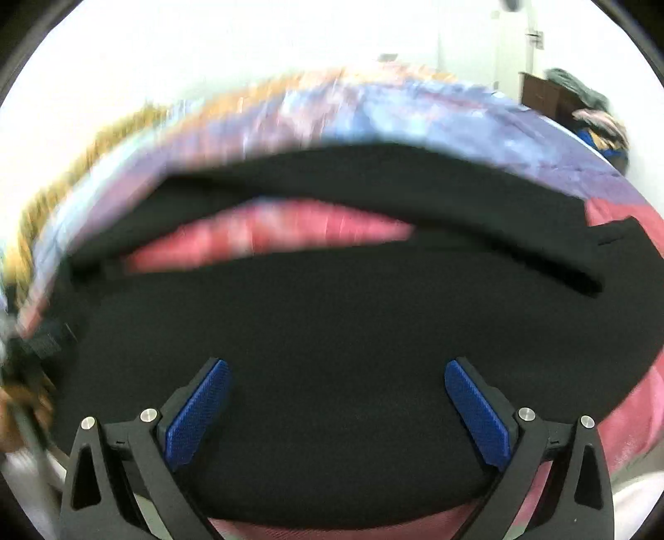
**Question:** please estimate depth for the spot at (120, 292)
Roughly is fine. Spell it out.
**Answer:** eighteen centimetres

**Question:** What's the spatial distance between the spot at (161, 124) and the spot at (351, 126)? Roughly is fine. Spell it out.
**Answer:** one hundred twenty-two centimetres

**Question:** How far from the camera would you say the spot at (351, 126) is? Roughly is fine. Spell it out.
**Answer:** twenty-nine centimetres

**Question:** Guess how far the spot at (161, 124) is from the lens. Roughly is fine. Spell it out.
**Answer:** eighty-seven centimetres

**Question:** Compute the depth of the spot at (460, 89) in camera coordinates. Roughly is fine. Spell it out.
**Answer:** forty-one centimetres

**Question:** I need to know which is nearer the camera, the spot at (234, 330) or the spot at (281, 473).
**Answer:** the spot at (281, 473)

**Question:** depth from camera for the spot at (481, 112)
Roughly is fine. Spell it out.
**Answer:** twenty-nine centimetres

**Question:** If you measured straight from the spot at (234, 330) to the spot at (281, 473) with a ruler, what would you get? Roughly is fine. Spell it out.
**Answer:** eight centimetres

